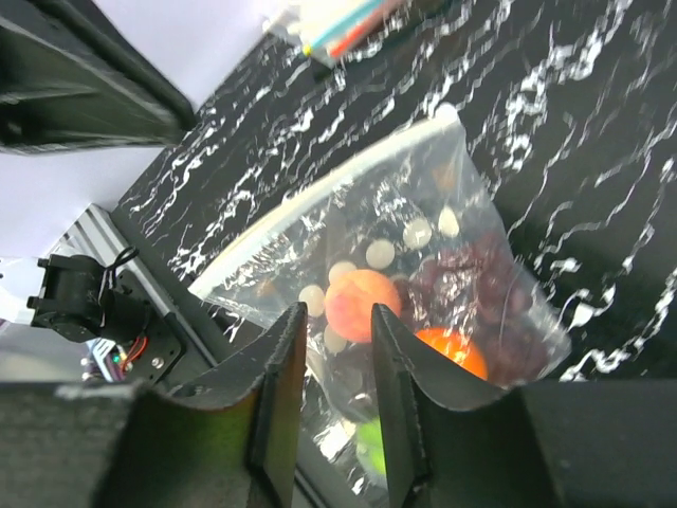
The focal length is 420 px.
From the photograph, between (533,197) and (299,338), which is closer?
(299,338)

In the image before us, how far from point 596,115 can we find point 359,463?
42.7 cm

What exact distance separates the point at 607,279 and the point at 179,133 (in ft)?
1.203

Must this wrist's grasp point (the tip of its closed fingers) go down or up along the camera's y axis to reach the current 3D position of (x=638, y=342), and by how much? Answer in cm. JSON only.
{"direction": "down", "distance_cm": 5.0}

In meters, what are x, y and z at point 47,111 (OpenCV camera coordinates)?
(-0.125, -0.062, 0.173)

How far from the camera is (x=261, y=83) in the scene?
689 millimetres

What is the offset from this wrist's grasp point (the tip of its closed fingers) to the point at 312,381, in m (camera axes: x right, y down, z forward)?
(-0.030, 0.112, 0.292)

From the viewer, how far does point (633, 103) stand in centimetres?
42.0

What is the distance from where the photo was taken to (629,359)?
1.100ft

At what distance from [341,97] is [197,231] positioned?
0.286m

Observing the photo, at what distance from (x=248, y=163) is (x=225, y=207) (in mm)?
77

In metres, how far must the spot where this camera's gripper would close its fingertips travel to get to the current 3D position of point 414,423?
0.093

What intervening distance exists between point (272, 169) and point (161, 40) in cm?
32.0

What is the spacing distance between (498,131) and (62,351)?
0.686 metres

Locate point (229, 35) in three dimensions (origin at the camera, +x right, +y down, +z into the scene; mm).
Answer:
(-208, -407, 750)

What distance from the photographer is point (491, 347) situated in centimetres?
36.2

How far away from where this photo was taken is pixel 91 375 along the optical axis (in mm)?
572

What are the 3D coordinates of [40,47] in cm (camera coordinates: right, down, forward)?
(-11.2, -7.8, 15.2)

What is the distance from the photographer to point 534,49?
1.624ft

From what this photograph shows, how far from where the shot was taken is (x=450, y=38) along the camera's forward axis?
0.558 m

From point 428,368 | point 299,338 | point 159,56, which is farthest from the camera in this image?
point 159,56

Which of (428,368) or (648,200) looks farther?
(648,200)

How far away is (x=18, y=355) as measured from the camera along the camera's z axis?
0.667 m

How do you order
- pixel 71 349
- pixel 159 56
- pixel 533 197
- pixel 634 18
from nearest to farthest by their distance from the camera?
pixel 533 197
pixel 634 18
pixel 71 349
pixel 159 56

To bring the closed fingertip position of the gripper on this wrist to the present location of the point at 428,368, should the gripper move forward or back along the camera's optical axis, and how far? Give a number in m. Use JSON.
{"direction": "back", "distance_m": 0.063}

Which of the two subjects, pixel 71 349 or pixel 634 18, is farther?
pixel 71 349

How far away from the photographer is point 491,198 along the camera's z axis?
0.440 meters
